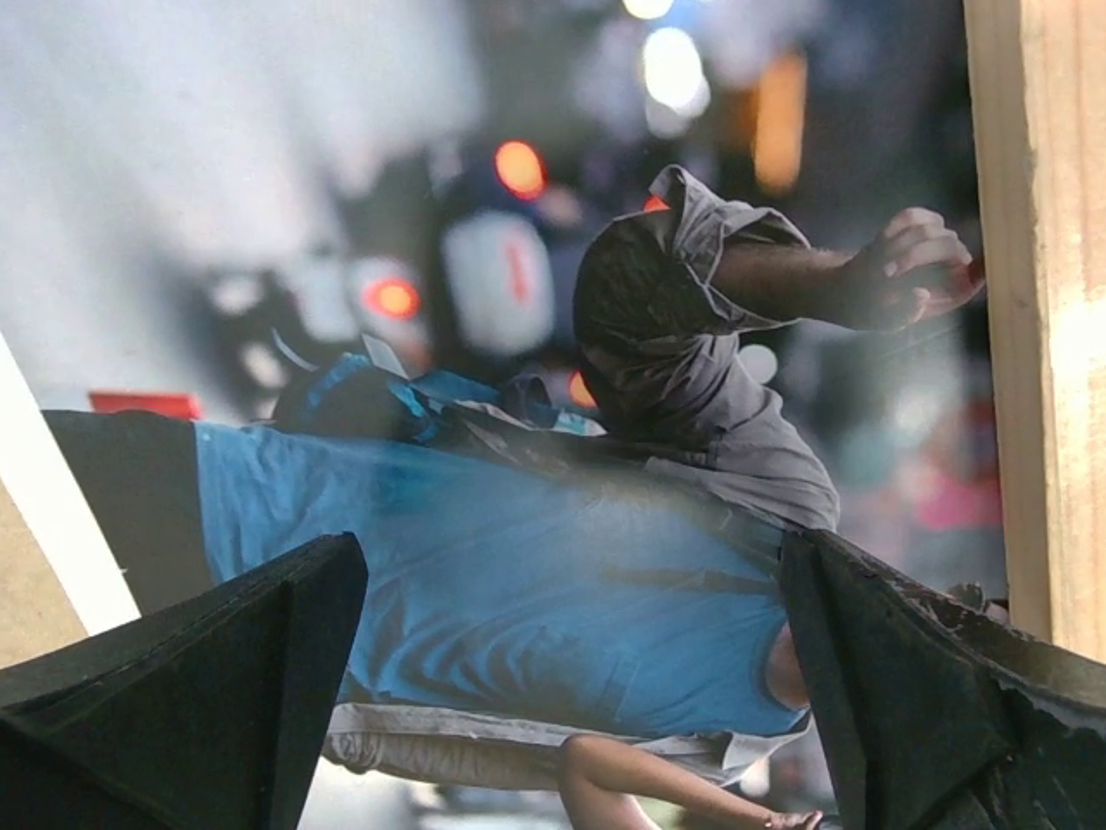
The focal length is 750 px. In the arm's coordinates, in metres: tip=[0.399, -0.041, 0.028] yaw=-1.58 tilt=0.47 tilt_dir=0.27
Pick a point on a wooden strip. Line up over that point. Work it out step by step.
Wooden strip: at (1053, 47)
Where the gripper would land: (583, 524)
Gap right in the image: about 0.066 m
Gap up in the image: about 0.089 m
Image right, in the arm's axes = (cos(yaw), sin(yaw)) = (cos(-1.58), sin(-1.58)) = (-0.009, -1.000)
Image up, in the arm's axes = (-sin(yaw), cos(yaw)) = (1.000, -0.009)
Move = gap right * image right + gap up * image up = 0.066 * (-0.009, -1.000) + 0.089 * (1.000, -0.009) = (0.088, -0.067) m
New position = tip + move = (0.399, -0.041) + (0.088, -0.067) = (0.487, -0.108) m
Length of the move = sqrt(0.088^2 + (-0.067)^2) = 0.111 m
Lined up before moving (within 0.02 m)? 0.111 >= 0.02, so no
